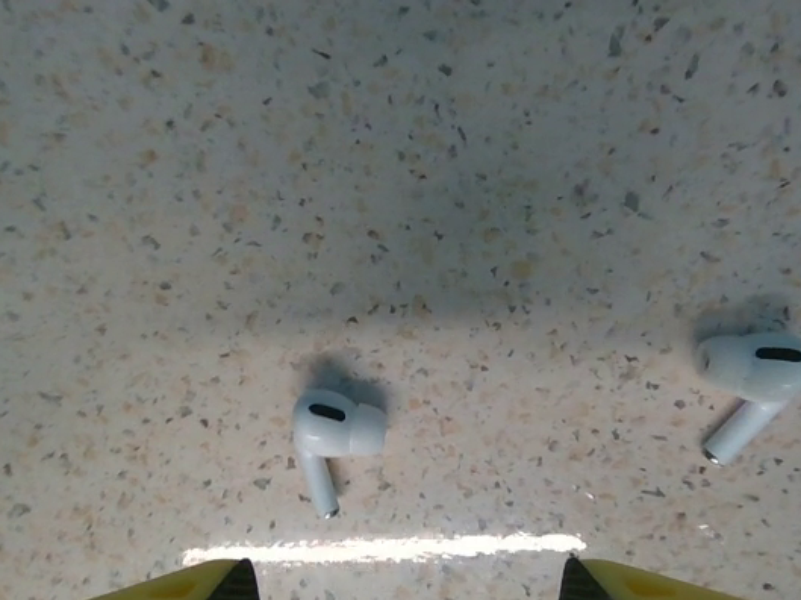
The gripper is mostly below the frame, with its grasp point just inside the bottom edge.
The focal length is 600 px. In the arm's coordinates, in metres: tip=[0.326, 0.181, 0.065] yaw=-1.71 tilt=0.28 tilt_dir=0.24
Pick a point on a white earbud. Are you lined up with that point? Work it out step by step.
White earbud: pixel (330, 425)
Where the gripper would land: (429, 466)
Error right in the image ≈ -0.021 m
Error up in the image ≈ 0.014 m
Image right, in the arm's axes = (cos(yaw), sin(yaw)) = (cos(-1.71), sin(-1.71)) = (-0.139, -0.990)
Image up, in the arm's axes = (-sin(yaw), cos(yaw)) = (0.990, -0.139)
Move = error right · image right + error up · image up = -0.021 · (-0.139, -0.990) + 0.014 · (0.990, -0.139) = (0.017, 0.019) m
New position = tip + move = (0.326, 0.181) + (0.017, 0.019) = (0.343, 0.200) m
Distance to move = √(0.017² + 0.019²) = 0.025 m
Lined up (within 0.02 m)? 0.025 ≥ 0.02, so no
